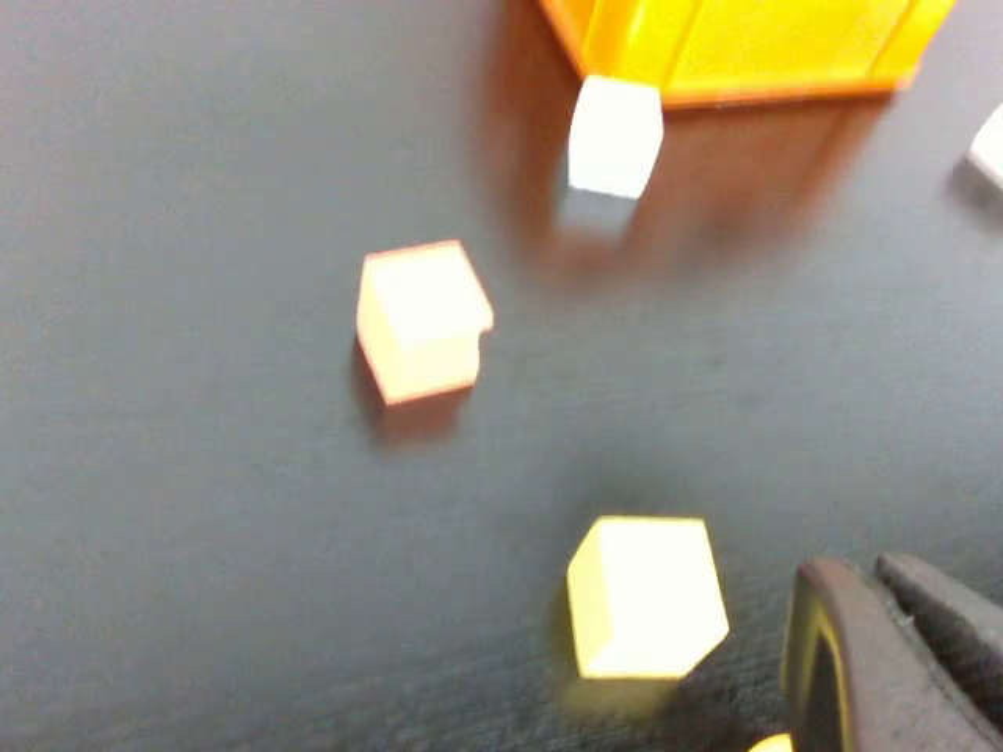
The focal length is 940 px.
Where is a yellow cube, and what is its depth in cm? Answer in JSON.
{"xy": [649, 618], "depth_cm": 28.6}
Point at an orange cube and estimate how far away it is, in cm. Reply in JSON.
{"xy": [423, 317], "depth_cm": 33.7}
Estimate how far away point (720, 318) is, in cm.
42.0
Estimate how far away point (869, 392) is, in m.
0.41
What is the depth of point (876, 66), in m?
0.53
